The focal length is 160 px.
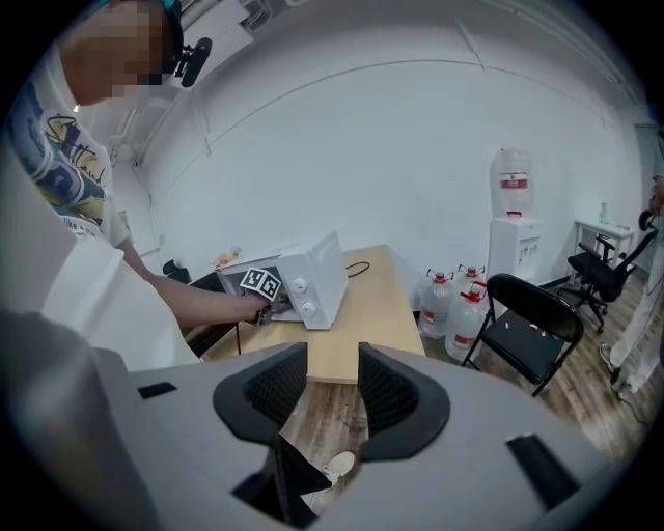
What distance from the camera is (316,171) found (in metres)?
1.019

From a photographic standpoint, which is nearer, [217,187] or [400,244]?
[400,244]

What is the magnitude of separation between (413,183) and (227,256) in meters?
1.190

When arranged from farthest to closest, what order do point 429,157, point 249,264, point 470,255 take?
point 470,255
point 429,157
point 249,264

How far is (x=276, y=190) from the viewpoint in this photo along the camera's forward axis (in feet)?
3.686

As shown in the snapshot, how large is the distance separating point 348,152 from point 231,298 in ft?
3.602

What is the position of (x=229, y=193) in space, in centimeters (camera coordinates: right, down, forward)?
(-95.3, -67.6, 121.1)

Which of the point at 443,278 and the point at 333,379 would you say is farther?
the point at 443,278

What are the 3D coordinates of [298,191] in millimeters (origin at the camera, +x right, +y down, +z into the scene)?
(-264, -567, 1096)

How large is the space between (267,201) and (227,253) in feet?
2.264

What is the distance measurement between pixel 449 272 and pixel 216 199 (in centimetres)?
219.3

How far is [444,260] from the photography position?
1.045 m

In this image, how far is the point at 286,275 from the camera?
15.54 inches

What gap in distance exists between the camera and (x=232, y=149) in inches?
41.68

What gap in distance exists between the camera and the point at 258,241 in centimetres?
132.0

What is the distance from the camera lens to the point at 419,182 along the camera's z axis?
904 mm

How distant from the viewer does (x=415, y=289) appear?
1174mm

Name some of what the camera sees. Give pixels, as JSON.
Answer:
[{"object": "shoe", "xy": [339, 468]}]
